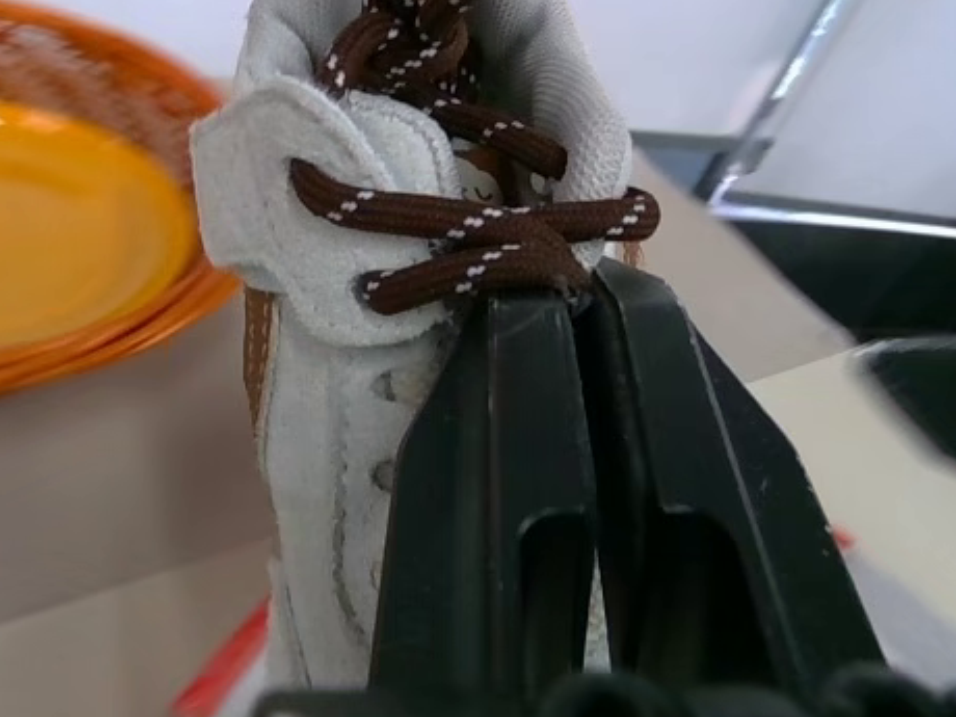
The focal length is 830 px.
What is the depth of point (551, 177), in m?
0.100
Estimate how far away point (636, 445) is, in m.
0.065
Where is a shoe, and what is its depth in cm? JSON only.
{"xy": [368, 190], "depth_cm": 8.5}
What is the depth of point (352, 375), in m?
0.089
